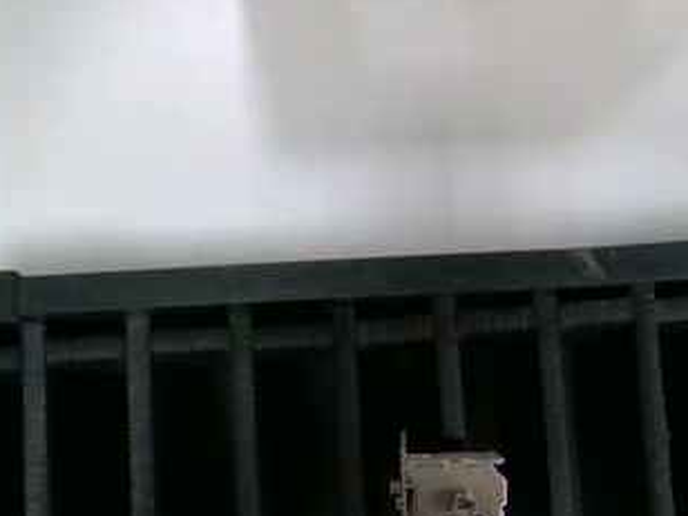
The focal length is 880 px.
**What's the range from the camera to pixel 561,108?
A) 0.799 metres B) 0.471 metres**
B)

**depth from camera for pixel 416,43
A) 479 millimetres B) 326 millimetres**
A)

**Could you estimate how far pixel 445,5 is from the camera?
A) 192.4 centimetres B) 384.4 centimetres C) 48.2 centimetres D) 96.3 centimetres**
C)

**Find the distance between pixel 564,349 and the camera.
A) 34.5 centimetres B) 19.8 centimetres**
A)

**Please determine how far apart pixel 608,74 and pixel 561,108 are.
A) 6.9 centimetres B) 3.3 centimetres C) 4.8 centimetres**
B)

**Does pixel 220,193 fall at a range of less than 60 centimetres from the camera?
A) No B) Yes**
B)

